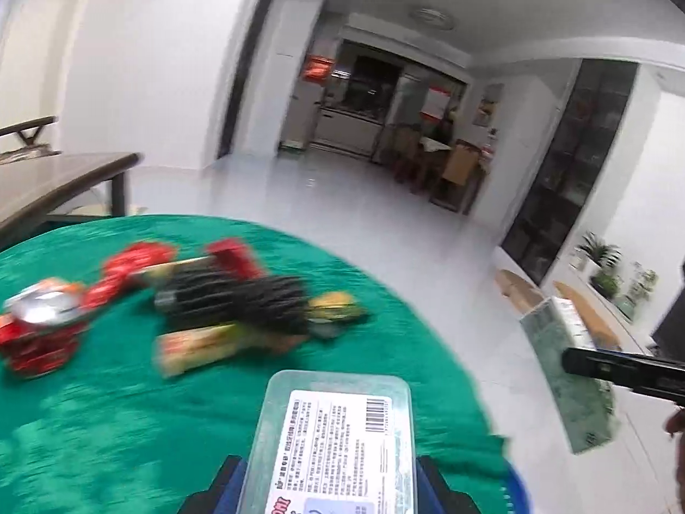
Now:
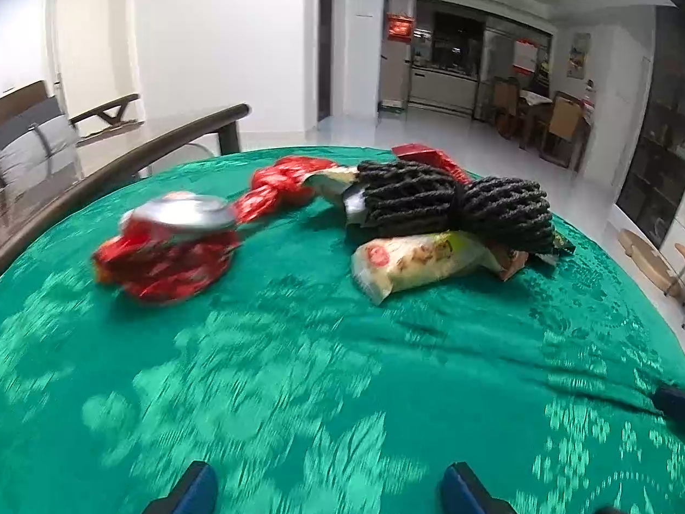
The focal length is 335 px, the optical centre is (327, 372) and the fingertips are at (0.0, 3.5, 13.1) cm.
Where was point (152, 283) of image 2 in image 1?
[26, 360]
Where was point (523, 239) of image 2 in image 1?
[288, 325]
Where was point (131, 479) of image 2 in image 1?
[14, 498]
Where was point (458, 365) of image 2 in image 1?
[214, 426]
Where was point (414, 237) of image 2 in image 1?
[205, 328]
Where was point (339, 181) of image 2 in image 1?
[162, 277]
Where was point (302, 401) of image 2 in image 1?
[110, 450]
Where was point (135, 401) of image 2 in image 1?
[16, 446]
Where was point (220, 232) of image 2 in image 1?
[70, 325]
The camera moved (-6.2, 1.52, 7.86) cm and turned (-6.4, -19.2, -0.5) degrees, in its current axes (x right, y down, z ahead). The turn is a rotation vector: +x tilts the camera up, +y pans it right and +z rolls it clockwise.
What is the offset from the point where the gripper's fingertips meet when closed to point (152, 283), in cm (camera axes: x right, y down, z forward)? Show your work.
Match in image 1: (26, 360)
Lens distortion: too large to triangulate
Depth ≈ 16.4 cm
Right of the camera ≈ -9.8 cm
Down from the camera ≈ -5.0 cm
Offset = (right, down, depth) - fingertips = (-9.8, -5.0, 16.4) - (0.0, 3.5, 13.1) = (-9.8, -8.5, 3.3) cm
If I closed now, would that point be between the fingertips? no
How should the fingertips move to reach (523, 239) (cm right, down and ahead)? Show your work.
Match in image 1: (288, 325)
Lens distortion: too large to triangulate
Depth ≈ 15.5 cm
Right of the camera ≈ 11.1 cm
Down from the camera ≈ -7.5 cm
Offset = (right, down, depth) - fingertips = (11.1, -7.5, 15.5) - (0.0, 3.5, 13.1) = (11.1, -11.0, 2.4) cm
If I closed now, would that point be between the fingertips? no
